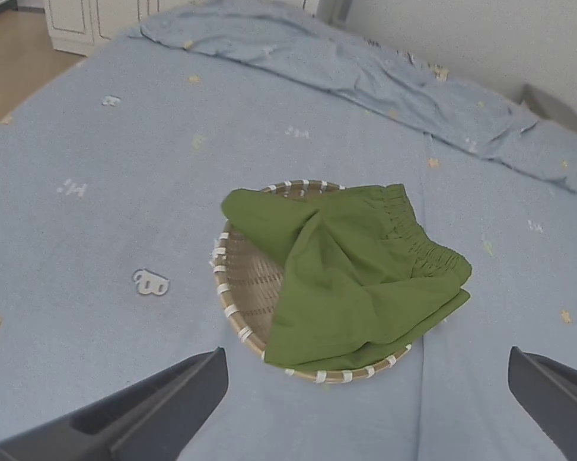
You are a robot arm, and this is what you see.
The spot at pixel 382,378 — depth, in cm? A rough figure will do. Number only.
37
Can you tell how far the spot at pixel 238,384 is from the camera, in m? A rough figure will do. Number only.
0.35
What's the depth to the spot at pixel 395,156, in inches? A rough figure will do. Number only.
25
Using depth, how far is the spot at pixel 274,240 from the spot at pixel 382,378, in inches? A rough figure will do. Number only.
9
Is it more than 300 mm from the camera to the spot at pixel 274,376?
yes
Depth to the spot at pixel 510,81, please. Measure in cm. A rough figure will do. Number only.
135
